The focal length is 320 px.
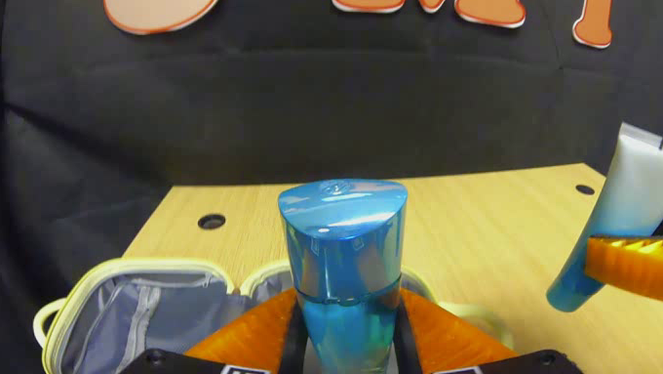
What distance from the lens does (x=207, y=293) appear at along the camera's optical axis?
33.6cm

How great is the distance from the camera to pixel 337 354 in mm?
120

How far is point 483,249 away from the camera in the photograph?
19.02 inches

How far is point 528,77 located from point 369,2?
16.26 inches

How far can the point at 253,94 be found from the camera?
0.54 m

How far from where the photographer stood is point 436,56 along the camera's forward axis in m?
0.52

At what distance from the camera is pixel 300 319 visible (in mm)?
120

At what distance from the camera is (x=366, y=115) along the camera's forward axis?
0.59 meters

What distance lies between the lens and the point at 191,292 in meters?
0.34

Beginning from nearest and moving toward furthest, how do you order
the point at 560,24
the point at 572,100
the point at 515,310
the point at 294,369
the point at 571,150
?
the point at 294,369, the point at 515,310, the point at 560,24, the point at 572,100, the point at 571,150

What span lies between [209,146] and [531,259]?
65.1 centimetres

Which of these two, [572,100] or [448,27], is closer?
[448,27]

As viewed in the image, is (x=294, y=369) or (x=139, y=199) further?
(x=139, y=199)

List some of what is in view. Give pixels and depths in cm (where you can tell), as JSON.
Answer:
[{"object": "open suitcase", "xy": [138, 313], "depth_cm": 30.1}, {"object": "tube", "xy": [631, 206]}, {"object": "clear blue bottle", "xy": [344, 274]}]

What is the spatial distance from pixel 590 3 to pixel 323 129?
731 millimetres

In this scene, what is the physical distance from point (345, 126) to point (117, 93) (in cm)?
47.7

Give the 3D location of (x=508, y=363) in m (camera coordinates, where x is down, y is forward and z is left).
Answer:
(0.059, 0.065, -0.048)

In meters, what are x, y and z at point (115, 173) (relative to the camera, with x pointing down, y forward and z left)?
(-0.020, 0.612, 0.513)
